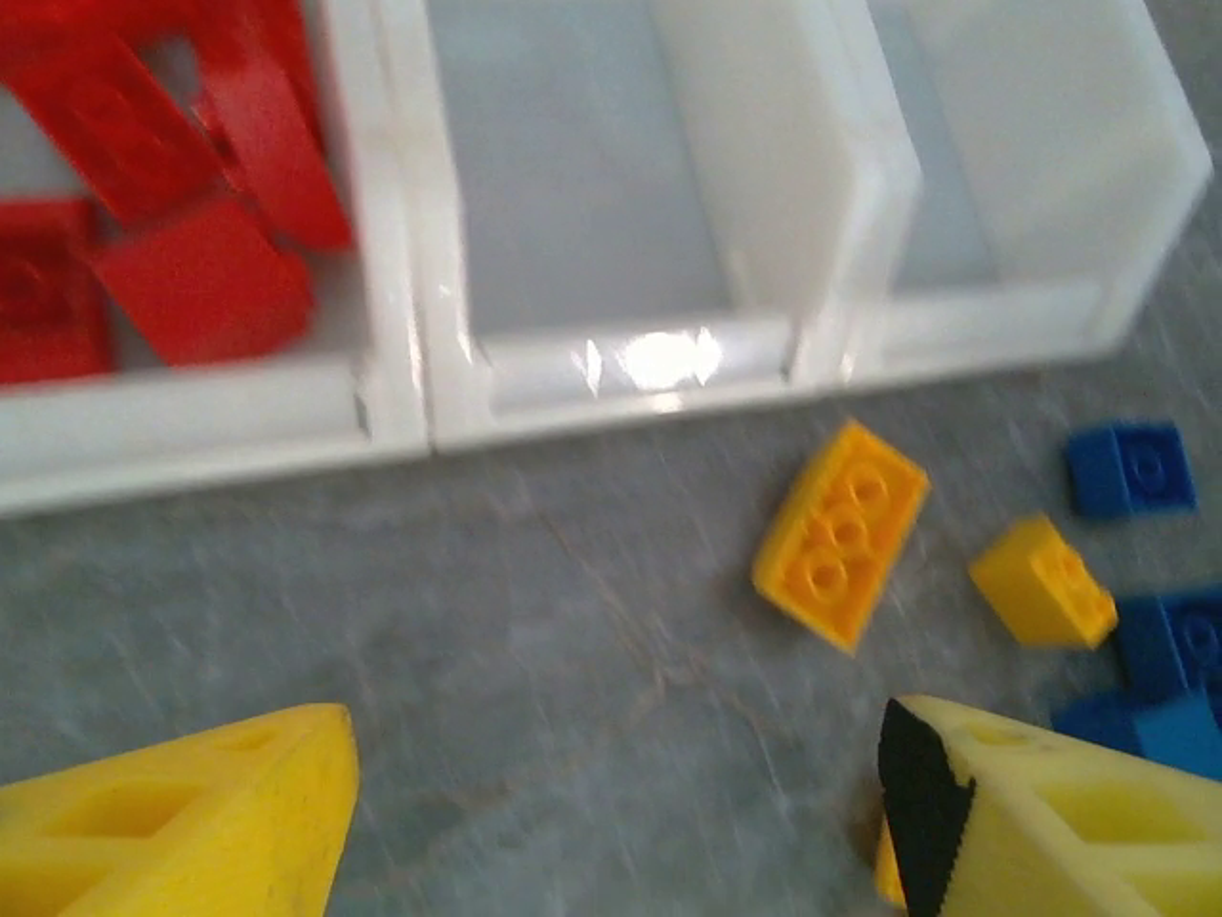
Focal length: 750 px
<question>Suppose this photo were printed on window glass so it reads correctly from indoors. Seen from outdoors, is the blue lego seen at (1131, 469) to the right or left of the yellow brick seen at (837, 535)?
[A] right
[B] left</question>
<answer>B</answer>
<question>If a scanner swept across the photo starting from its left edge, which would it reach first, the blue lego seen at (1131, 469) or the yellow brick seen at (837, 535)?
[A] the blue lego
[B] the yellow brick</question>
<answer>B</answer>
